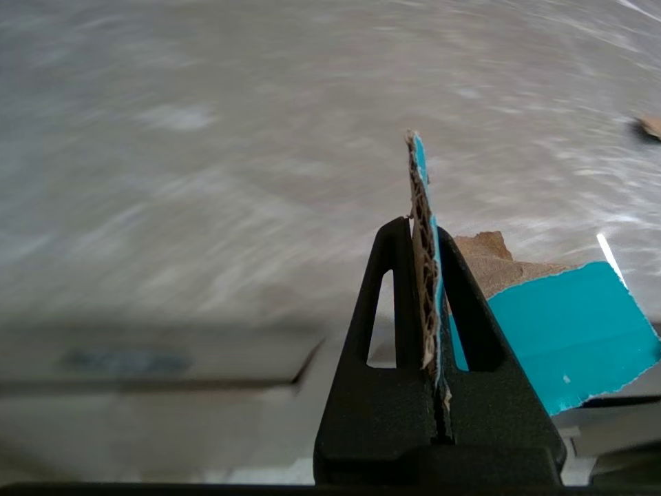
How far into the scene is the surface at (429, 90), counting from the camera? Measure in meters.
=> approximately 0.402 m
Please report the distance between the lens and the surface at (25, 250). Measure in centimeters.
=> approximately 25.6 cm
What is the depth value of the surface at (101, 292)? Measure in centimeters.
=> approximately 24.7 cm
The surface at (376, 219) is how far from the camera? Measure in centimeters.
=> approximately 30.3 cm
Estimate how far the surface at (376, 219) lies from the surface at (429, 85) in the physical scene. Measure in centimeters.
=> approximately 17.6 cm
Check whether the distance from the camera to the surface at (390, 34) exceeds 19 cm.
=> yes
